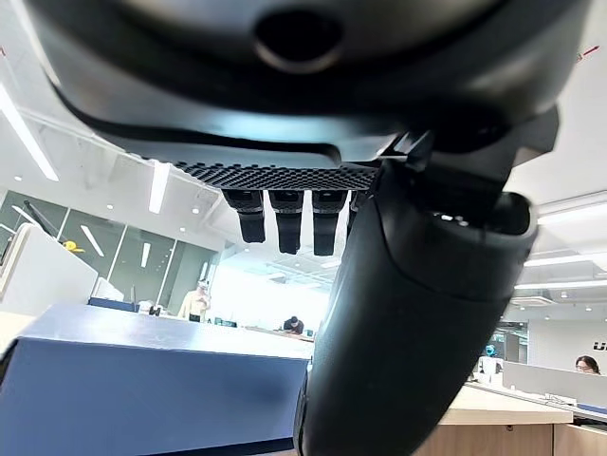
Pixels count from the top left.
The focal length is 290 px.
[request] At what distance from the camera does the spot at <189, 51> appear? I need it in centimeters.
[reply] Approximately 4.1cm
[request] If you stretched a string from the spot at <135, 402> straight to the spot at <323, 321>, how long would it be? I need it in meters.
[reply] Approximately 0.059m
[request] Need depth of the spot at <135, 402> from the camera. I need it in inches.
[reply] Approximately 3.2in
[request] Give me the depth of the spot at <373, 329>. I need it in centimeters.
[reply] Approximately 6.0cm
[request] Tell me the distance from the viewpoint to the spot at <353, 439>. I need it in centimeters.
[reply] Approximately 7.3cm
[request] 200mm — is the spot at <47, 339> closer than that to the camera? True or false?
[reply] True
